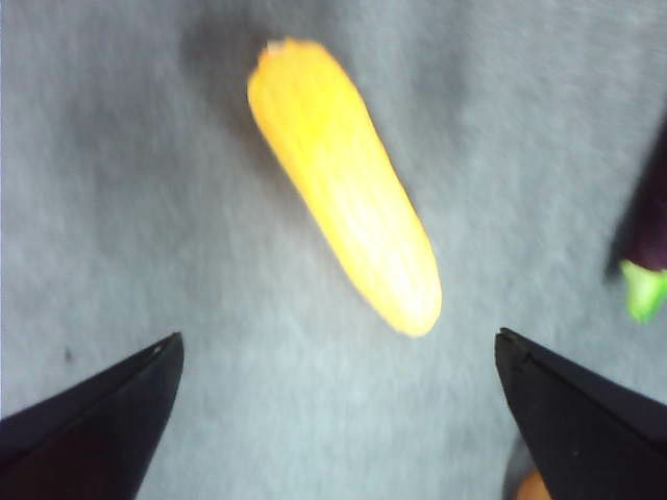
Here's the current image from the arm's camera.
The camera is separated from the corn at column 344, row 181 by 0.19 m.
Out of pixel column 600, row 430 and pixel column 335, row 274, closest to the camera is pixel column 600, row 430.
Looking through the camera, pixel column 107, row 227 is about 0.20 m away.
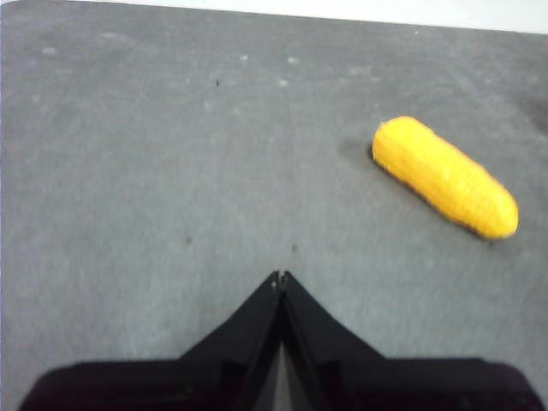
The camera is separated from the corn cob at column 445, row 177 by 0.29 m.
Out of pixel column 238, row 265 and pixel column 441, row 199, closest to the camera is pixel column 238, row 265.
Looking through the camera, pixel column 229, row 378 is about 0.06 m away.
